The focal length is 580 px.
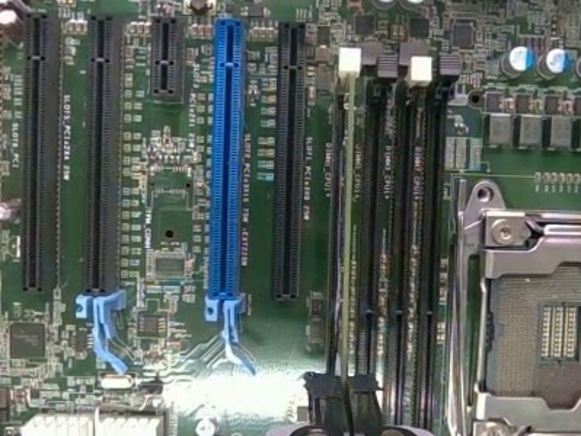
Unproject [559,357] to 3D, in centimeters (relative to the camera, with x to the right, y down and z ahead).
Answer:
(9.4, 4.9, 19.5)

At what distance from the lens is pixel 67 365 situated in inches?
7.87

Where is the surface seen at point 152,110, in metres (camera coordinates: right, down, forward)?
(-0.046, -0.036, 0.196)

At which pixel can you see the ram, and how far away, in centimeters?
[348, 223], 19.3 centimeters

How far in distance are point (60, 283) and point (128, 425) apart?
0.053m

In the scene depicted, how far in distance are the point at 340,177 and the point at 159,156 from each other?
6.1 cm

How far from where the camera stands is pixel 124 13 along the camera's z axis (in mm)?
194

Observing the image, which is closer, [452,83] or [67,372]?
[452,83]

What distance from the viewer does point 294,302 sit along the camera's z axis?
198 millimetres

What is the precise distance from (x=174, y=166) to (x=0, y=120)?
0.060 metres

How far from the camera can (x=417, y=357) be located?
0.196 m

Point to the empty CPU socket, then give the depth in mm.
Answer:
(564, 322), 194 mm

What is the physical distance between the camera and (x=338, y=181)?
0.195m

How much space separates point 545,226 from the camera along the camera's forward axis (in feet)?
0.626

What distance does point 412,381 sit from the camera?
0.646ft

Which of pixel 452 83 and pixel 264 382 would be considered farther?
pixel 264 382

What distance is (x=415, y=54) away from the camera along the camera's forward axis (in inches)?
7.45

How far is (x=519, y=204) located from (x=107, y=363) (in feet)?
0.500
